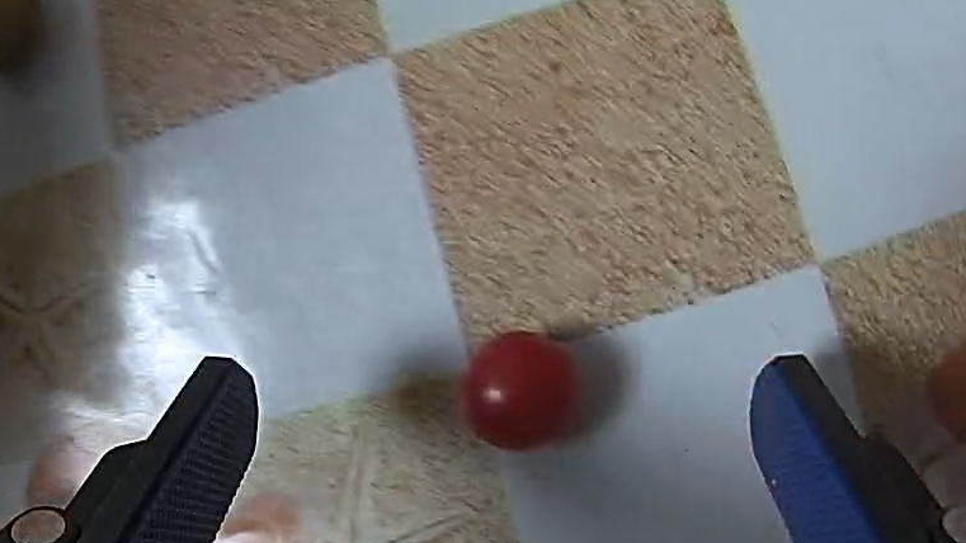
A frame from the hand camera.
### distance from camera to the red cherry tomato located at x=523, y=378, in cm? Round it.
Close to 12cm.

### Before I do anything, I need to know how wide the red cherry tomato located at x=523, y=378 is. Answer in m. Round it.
Maybe 0.02m.

